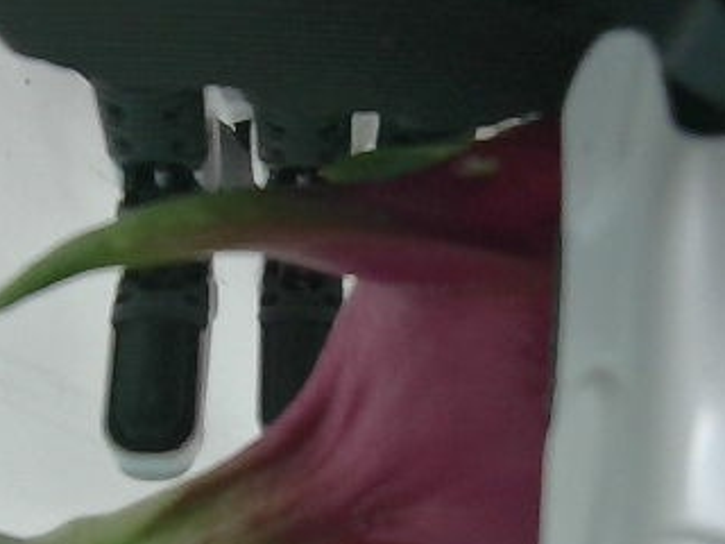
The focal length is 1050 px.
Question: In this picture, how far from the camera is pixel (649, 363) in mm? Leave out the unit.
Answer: 74

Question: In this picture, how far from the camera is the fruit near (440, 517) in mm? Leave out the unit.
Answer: 105

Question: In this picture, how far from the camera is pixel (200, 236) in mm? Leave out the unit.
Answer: 117

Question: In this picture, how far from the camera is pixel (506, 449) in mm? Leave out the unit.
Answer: 102

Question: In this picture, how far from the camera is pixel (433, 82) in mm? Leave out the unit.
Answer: 102

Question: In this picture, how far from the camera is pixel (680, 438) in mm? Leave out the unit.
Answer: 71

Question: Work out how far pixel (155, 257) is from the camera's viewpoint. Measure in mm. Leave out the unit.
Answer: 123

